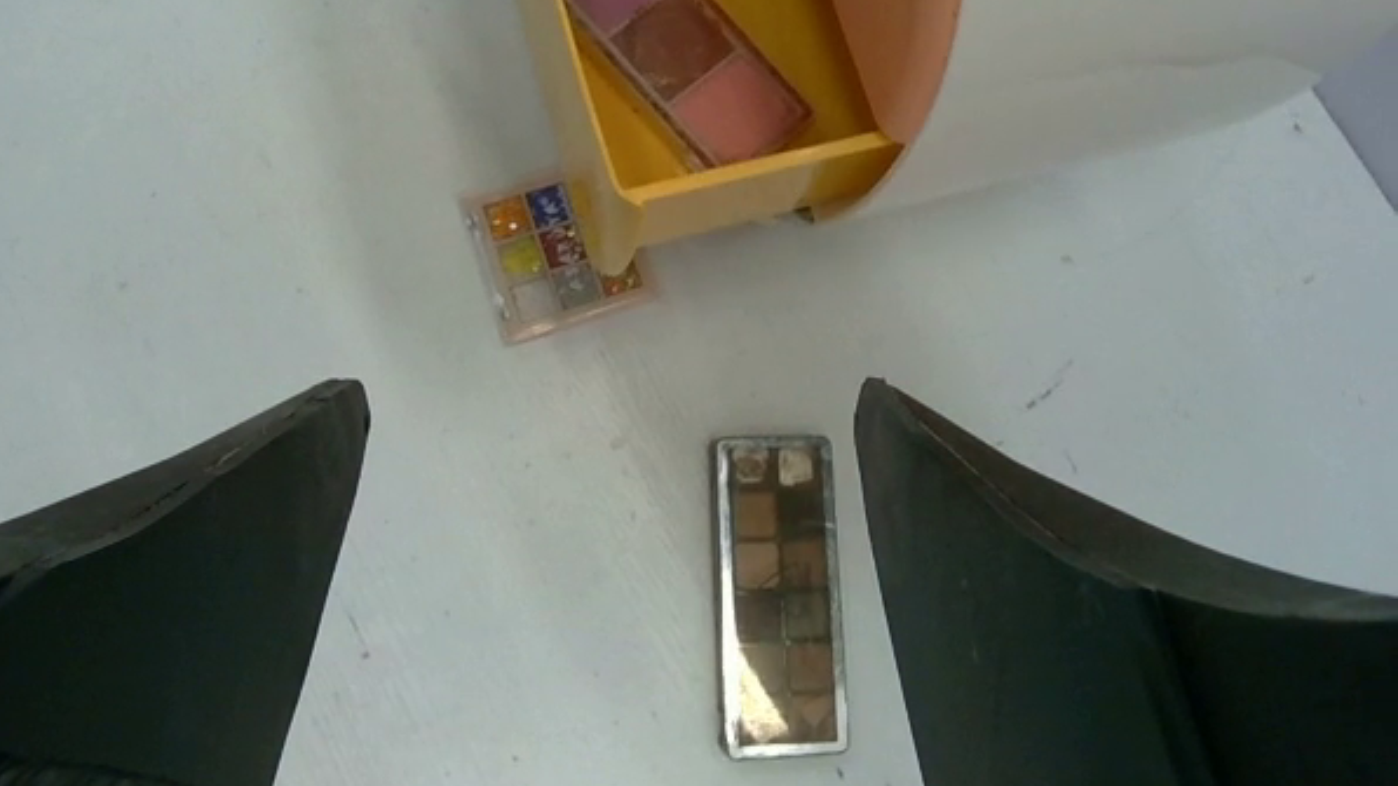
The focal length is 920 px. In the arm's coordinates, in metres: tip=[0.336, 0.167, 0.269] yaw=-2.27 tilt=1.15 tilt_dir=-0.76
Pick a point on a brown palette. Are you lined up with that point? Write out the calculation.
Brown palette: at (782, 592)
Spot straight below the gripper: (552, 494)
Gap right in the image ≈ 0.097 m
Gap up in the image ≈ -0.040 m
Image right, in the arm's axes = (cos(yaw), sin(yaw)) = (cos(-2.27), sin(-2.27)) = (-0.644, -0.765)
Image up, in the arm's axes = (-sin(yaw), cos(yaw)) = (0.765, -0.644)
Move = gap right × image right + gap up × image up = 0.097 × (-0.644, -0.765) + (-0.040) × (0.765, -0.644) = (-0.093, -0.048) m
New position = tip + move = (0.336, 0.167) + (-0.093, -0.048) = (0.243, 0.119) m
Length of the move = √((-0.093)² + (-0.048)²) = 0.105 m
Lined up (within 0.02 m)? 0.105 ≥ 0.02, so no
